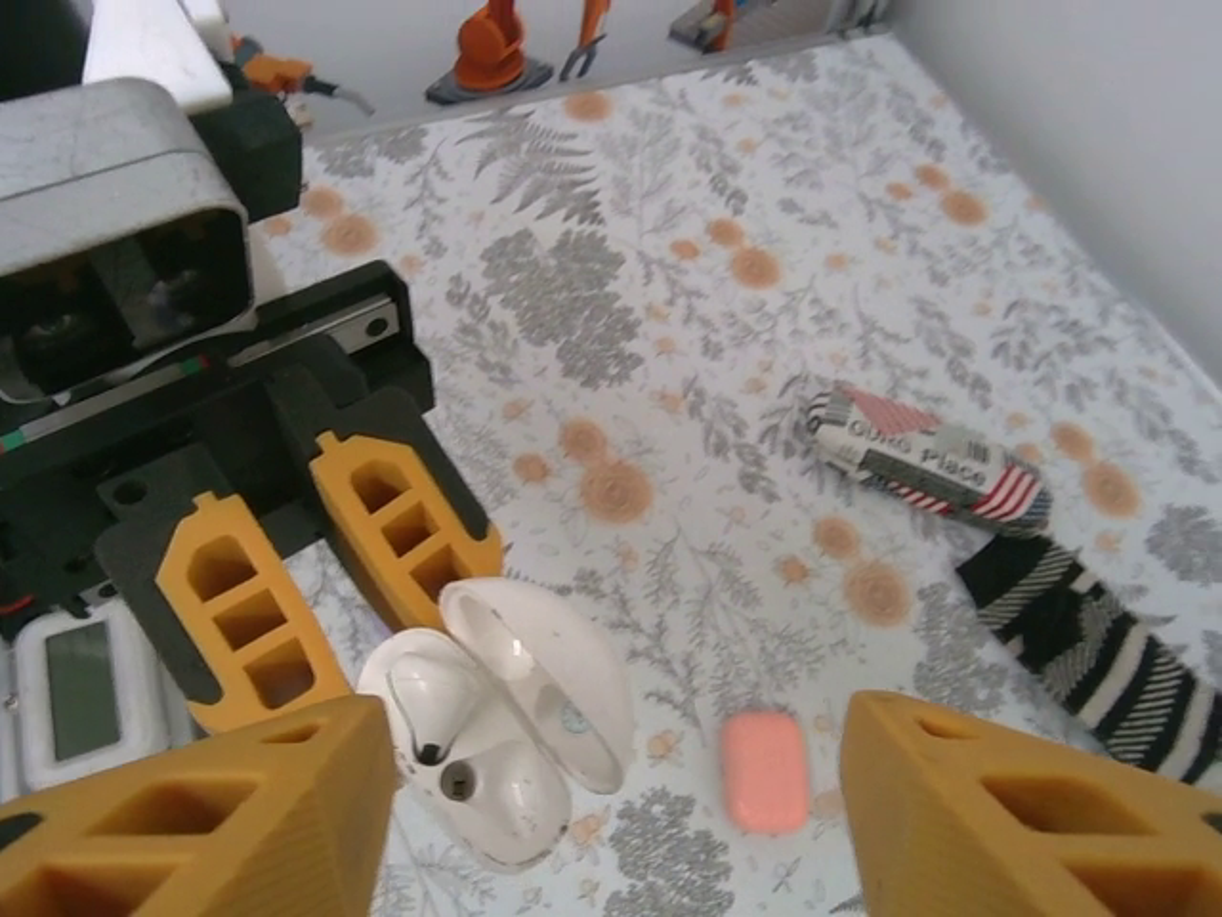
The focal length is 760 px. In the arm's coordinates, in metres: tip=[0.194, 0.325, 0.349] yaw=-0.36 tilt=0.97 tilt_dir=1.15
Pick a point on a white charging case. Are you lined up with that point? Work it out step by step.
White charging case: pixel (487, 765)
Spot straight below the gripper: (591, 776)
Offset right in the picture ≈ -0.019 m
Offset up in the picture ≈ 0.001 m
Picture right, in the arm's axes = (cos(yaw), sin(yaw)) = (cos(-0.36), sin(-0.36)) = (0.936, -0.352)
Picture up, in the arm's axes = (-sin(yaw), cos(yaw)) = (0.352, 0.936)
Move = offset right * picture right + offset up * picture up = -0.019 * (0.936, -0.352) + 0.001 * (0.352, 0.936) = (-0.017, 0.008) m
Goal = tip + move = (0.194, 0.325) + (-0.017, 0.008) = (0.177, 0.333) m
Length of the move = sqrt((-0.017)^2 + 0.008^2) = 0.019 m
Lined up (within 0.02 m)? 0.019 < 0.02, so yes
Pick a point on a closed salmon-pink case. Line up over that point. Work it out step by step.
Closed salmon-pink case: pixel (768, 770)
Spot straight below the gripper: (591, 776)
Offset right in the picture ≈ 0.110 m
Offset up in the picture ≈ 0.033 m
Picture right, in the arm's axes = (cos(yaw), sin(yaw)) = (cos(-0.36), sin(-0.36)) = (0.936, -0.352)
Picture up, in the arm's axes = (-sin(yaw), cos(yaw)) = (0.352, 0.936)
Move = offset right * picture right + offset up * picture up = 0.110 * (0.936, -0.352) + 0.033 * (0.352, 0.936) = (0.115, -0.008) m
Goal = tip + move = (0.194, 0.325) + (0.115, -0.008) = (0.309, 0.317) m
Length of the move = sqrt(0.115^2 + (-0.008)^2) = 0.115 m
Lined up before moving (within 0.02 m)? 0.115 >= 0.02, so no
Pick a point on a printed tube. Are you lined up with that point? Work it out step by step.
Printed tube: pixel (919, 459)
Spot straight below the gripper: (591, 776)
Offset right in the picture ≈ 0.219 m
Offset up in the picture ≈ 0.213 m
Picture right, in the arm's axes = (cos(yaw), sin(yaw)) = (cos(-0.36), sin(-0.36)) = (0.936, -0.352)
Picture up, in the arm's axes = (-sin(yaw), cos(yaw)) = (0.352, 0.936)
Move = offset right * picture right + offset up * picture up = 0.219 * (0.936, -0.352) + 0.213 * (0.352, 0.936) = (0.280, 0.122) m
Goal = tip + move = (0.194, 0.325) + (0.280, 0.122) = (0.474, 0.447) m
Length of the move = sqrt(0.280^2 + 0.122^2) = 0.305 m
Lined up (within 0.02 m)? 0.305 >= 0.02, so no
